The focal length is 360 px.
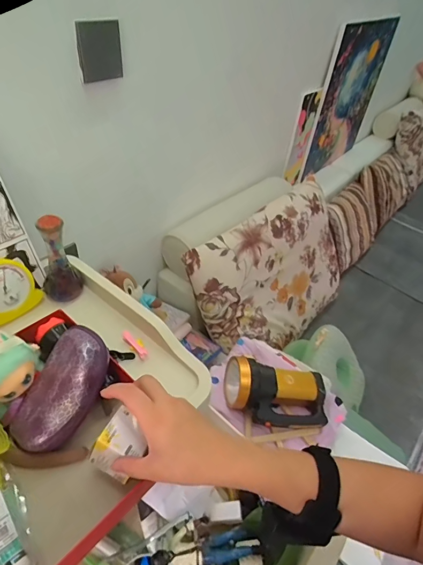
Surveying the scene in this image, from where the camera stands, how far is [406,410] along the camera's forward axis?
3.760 ft

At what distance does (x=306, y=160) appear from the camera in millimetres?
1476

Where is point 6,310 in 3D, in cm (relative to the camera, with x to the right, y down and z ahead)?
(-33.1, 4.5, 58.8)

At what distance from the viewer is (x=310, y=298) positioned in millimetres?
1265

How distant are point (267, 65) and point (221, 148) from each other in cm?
36.2

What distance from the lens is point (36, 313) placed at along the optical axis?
0.624m

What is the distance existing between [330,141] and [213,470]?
149.1 centimetres

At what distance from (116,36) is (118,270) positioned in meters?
0.491

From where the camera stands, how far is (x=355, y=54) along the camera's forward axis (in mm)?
1259

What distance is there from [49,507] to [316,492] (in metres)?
0.295

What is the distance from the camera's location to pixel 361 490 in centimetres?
36.0

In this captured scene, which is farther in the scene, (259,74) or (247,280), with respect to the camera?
(259,74)

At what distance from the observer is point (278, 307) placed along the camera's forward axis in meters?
1.134

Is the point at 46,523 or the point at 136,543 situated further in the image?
the point at 136,543

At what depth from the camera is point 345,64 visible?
1.246m

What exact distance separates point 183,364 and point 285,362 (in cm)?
34.8

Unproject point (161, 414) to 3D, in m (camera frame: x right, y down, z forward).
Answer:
(-0.049, 0.129, 0.358)

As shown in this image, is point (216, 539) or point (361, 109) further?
point (361, 109)

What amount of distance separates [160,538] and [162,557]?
4.1 cm

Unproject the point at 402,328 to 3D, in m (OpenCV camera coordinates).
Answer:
(0.710, 0.170, 1.348)

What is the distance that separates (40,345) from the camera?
1.593ft

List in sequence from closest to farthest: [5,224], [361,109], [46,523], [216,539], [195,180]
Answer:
[46,523]
[216,539]
[5,224]
[195,180]
[361,109]

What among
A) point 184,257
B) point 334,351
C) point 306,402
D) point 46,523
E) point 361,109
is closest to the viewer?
point 46,523
